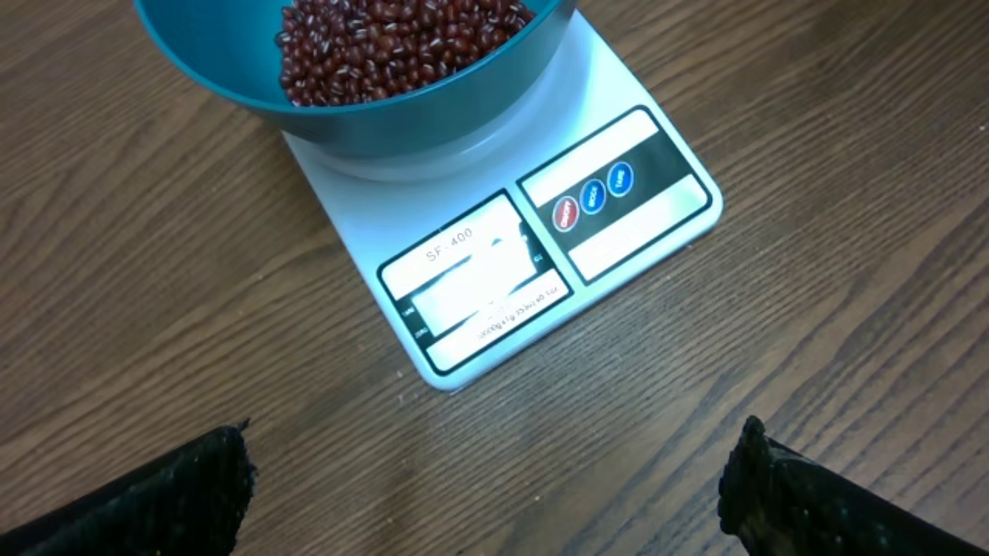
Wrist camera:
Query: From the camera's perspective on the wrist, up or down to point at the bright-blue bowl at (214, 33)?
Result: up
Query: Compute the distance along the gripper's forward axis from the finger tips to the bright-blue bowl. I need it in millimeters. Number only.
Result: 148
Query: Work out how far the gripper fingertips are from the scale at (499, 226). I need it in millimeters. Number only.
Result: 136
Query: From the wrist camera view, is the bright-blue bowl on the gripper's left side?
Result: Yes.
